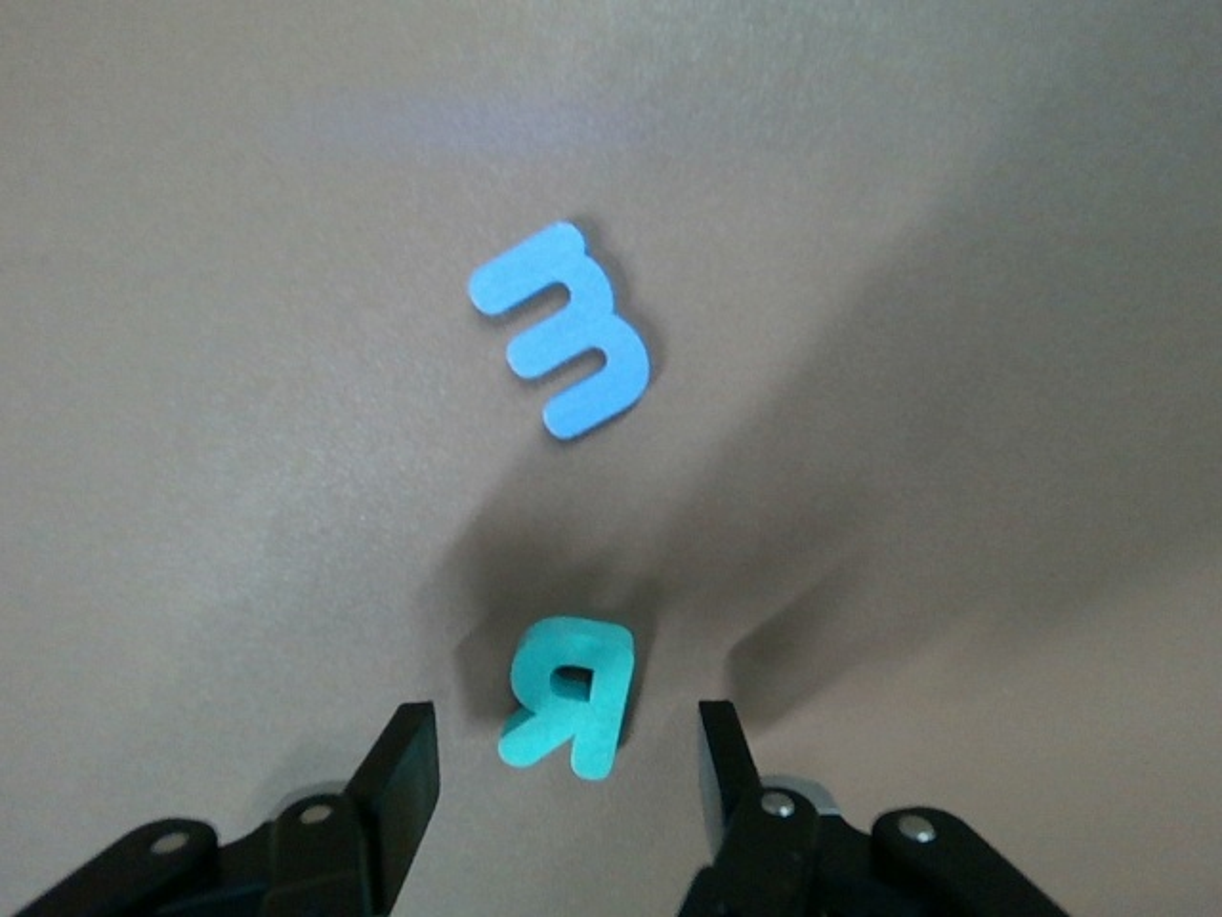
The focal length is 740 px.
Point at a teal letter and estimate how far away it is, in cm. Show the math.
Pixel: (566, 707)
Opposite edges: (512, 686), (625, 705)
Size in the image = sqrt((625 - 512)^2 + (705 - 686)^2) = 115 px
True size: about 2.5 cm
Depth = focal length * true size / size in the image = 740 * 2.5 / 115 = 16.1 cm
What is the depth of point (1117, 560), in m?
0.157
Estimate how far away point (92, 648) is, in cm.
17.3
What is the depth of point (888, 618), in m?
0.162
